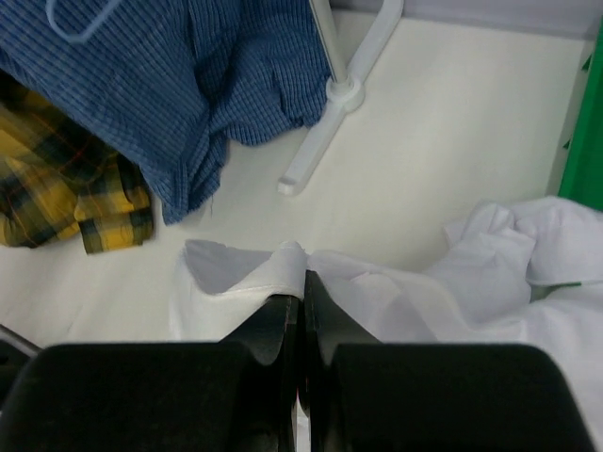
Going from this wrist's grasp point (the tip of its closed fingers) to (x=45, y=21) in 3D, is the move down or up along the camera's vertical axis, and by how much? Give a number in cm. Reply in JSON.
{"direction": "up", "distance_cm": 19.4}

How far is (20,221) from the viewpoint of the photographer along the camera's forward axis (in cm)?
58.5

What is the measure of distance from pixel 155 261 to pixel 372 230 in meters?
0.330

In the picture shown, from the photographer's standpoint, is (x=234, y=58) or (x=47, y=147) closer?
(x=47, y=147)

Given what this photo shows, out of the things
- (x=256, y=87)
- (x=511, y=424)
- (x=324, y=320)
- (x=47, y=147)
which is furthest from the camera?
(x=256, y=87)

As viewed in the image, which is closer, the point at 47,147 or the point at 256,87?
the point at 47,147

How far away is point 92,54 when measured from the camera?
340 millimetres

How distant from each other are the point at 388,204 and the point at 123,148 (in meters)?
0.337

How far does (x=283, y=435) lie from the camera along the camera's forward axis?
6.7 centimetres

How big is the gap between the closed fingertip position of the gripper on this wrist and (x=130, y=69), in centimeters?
34.2

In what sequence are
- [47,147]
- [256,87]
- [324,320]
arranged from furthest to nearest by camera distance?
[256,87] > [47,147] > [324,320]

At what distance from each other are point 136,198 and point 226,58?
0.823 feet

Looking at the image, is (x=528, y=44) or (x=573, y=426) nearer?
(x=573, y=426)

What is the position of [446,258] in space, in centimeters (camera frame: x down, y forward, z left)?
(3.4, 44.2, -16.9)

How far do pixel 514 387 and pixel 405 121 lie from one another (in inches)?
21.86

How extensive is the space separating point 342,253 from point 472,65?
0.346 m

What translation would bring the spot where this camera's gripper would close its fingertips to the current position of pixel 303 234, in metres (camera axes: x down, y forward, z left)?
(-0.012, 0.374, 0.000)

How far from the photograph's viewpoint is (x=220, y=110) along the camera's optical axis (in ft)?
1.722

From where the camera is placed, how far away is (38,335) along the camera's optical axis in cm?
57.3

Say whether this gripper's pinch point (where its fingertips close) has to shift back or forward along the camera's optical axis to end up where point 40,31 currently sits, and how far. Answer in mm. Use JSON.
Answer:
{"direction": "forward", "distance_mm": 156}

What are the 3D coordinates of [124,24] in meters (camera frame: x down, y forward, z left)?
(-0.197, 0.349, 0.173)

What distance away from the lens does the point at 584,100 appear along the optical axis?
437 millimetres

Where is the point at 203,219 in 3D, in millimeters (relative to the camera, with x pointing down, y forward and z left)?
(-16, 568, 157)

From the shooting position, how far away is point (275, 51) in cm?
55.3

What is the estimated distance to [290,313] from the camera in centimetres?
9.9

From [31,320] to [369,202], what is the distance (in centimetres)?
56.4

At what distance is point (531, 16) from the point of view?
54.1 cm
